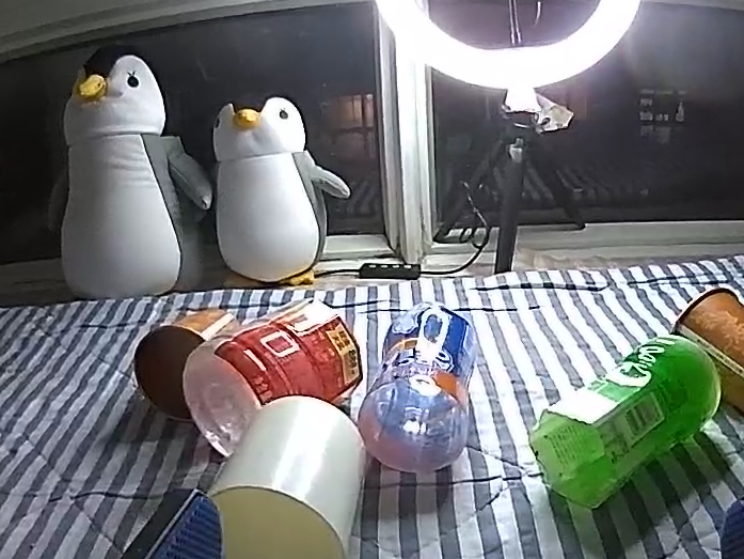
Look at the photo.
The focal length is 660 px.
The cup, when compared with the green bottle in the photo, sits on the left.
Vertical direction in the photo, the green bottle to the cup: down.
